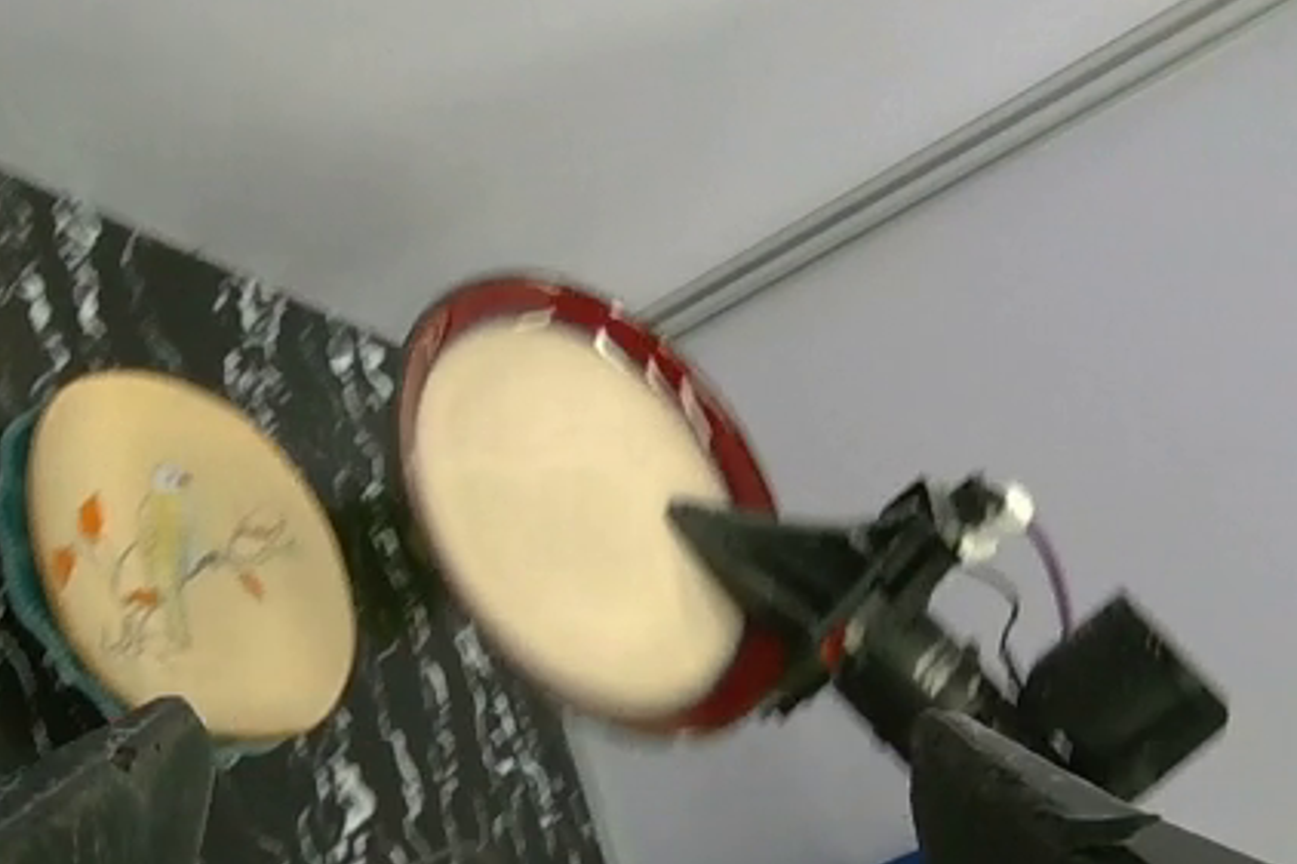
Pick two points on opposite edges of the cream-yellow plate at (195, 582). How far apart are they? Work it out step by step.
Actual size ≈ 19.6 cm
Opposite edges: (126, 373), (249, 740)
Size in pixels = √((249 − 126)² + (740 − 373)²) = 387 px
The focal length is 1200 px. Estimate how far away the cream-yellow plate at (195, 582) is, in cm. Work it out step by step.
Distance = focal length × actual size ÷ size in pixels = 1200 × 19.6 ÷ 387 = 60.8 cm
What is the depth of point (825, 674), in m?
0.49
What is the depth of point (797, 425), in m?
0.94
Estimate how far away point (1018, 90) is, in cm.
86.1
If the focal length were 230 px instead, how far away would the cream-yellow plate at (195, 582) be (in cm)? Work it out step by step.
Distance = focal length × actual size ÷ size in pixels = 230 × 19.6 ÷ 387 = 11.6 cm
